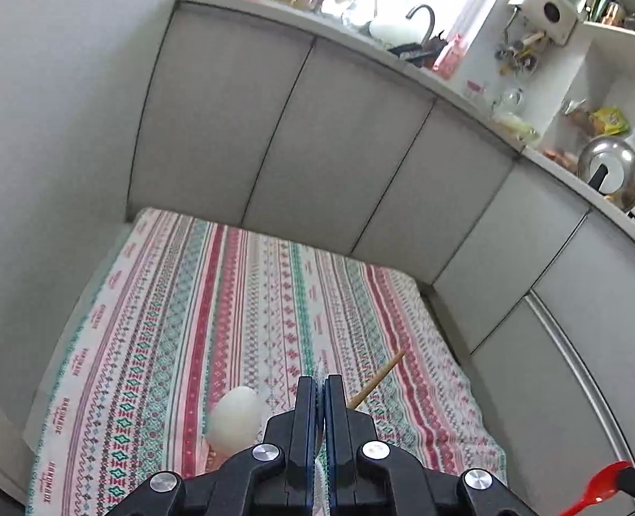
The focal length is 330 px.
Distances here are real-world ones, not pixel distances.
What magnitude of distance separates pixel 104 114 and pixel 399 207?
939 millimetres

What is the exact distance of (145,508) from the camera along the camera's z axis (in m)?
0.049

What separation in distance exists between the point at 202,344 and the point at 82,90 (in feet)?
1.670

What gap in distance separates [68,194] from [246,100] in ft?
1.781

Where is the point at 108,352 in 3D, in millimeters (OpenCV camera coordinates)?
(-242, 101, 315)

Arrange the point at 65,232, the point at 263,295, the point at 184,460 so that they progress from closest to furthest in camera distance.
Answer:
the point at 184,460
the point at 263,295
the point at 65,232

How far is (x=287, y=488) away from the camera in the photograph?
2.58 inches

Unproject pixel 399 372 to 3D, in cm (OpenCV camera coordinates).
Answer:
(13.0, 17.8, 48.9)

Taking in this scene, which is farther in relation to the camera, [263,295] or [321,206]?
[321,206]

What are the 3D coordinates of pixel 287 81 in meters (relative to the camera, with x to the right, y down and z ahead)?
(-0.083, -0.501, 0.836)

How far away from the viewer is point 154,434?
26.3 cm

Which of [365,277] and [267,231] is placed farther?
[267,231]

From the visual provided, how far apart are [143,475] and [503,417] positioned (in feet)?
3.252

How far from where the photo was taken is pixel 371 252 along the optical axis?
1.222 metres

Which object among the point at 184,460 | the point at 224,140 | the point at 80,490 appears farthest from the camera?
the point at 224,140

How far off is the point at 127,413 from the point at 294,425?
27.9 centimetres

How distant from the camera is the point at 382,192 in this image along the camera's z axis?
3.545 ft

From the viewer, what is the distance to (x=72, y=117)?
43.5 centimetres

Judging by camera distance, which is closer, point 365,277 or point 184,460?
point 184,460

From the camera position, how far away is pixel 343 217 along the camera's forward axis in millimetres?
1119

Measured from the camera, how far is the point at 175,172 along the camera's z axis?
0.946 m

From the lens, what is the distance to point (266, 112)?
0.881 metres

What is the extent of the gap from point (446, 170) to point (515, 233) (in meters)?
0.322
